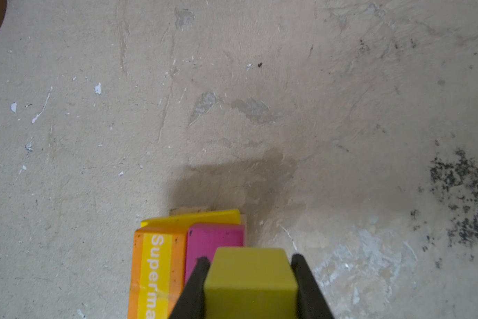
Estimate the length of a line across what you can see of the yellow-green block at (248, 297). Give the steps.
Actual size ~ 2.9 cm
Edge pixels: (204, 297), (296, 297)
Apparent size = 296 - 204 = 92 px
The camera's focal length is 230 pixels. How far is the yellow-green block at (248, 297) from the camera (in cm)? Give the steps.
Distance = focal length * actual size / apparent size = 230 * 2.9 / 92 = 7.2 cm
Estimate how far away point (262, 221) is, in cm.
16.0
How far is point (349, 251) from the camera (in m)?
0.154
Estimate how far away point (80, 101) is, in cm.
18.5
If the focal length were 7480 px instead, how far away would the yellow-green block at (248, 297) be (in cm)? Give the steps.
Distance = focal length * actual size / apparent size = 7480 * 2.9 / 92 = 235.8 cm
